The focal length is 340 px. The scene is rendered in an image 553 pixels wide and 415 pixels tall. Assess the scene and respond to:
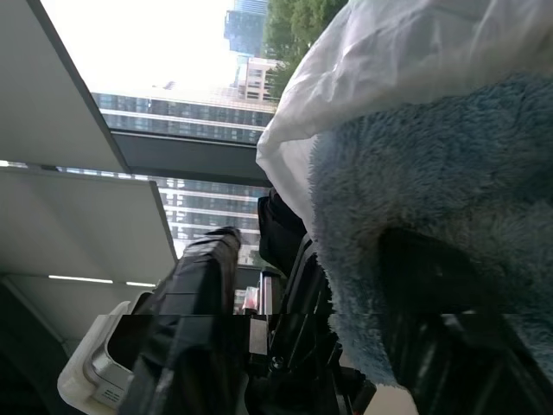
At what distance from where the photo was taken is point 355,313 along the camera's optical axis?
8.6 centimetres

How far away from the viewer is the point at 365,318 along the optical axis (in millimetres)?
82

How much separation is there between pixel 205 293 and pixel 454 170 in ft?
0.22

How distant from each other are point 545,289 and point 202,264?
0.08m

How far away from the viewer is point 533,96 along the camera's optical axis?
3.13 inches

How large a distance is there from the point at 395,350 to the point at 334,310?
25mm

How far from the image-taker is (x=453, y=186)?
8.5 cm

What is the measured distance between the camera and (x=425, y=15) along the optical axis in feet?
0.30

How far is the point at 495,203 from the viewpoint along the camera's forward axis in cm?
8.5

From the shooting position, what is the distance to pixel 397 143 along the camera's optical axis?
83mm

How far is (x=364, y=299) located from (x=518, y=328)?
3.4 centimetres

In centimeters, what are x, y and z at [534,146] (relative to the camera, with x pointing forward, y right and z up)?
(8.1, 6.4, 1.5)

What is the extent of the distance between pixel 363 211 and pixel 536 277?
0.04 meters

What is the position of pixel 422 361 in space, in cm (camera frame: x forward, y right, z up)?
(6.5, 3.0, -2.9)

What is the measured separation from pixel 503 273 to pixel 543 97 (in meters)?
0.04

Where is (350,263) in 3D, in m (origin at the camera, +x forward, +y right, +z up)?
(0.087, 0.021, -0.014)

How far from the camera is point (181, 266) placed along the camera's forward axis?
7.6cm

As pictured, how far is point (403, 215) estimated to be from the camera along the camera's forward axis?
0.08 m
